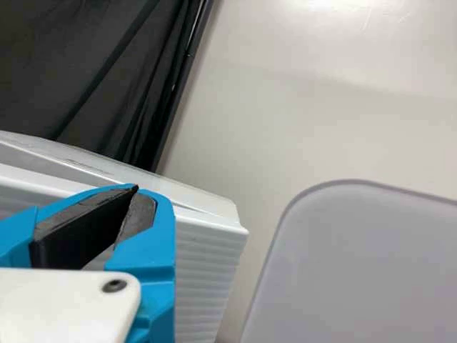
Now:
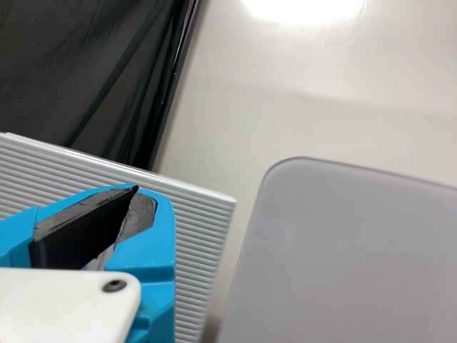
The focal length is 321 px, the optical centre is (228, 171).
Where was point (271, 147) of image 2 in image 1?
[296, 144]
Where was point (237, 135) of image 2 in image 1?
[256, 128]
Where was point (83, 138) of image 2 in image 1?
[77, 126]
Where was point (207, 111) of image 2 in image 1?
[223, 99]
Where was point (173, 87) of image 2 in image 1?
[187, 70]
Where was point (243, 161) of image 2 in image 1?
[262, 159]
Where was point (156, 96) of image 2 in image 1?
[166, 81]
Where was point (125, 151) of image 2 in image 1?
[128, 142]
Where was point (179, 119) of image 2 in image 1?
[191, 108]
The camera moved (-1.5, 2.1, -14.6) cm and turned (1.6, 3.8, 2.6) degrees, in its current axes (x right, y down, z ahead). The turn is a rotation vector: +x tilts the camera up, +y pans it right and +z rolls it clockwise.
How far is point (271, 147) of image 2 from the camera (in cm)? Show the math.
In image 1: (296, 144)
Lens distortion: small
Corrected for the turn = (296, 144) rotated by (-1.6, -3.8, -2.6) degrees = (273, 151)
Shift in y = 151 - 147 = 4 px, too small to triangulate
Depth ~ 101.9 cm
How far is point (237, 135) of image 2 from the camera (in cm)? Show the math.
In image 1: (256, 128)
Lens distortion: small
Corrected for the turn = (256, 128) rotated by (-1.6, -3.8, -2.6) degrees = (233, 136)
Shift in x = 233 - 237 = -4 px, too small to triangulate
Depth ~ 106.3 cm
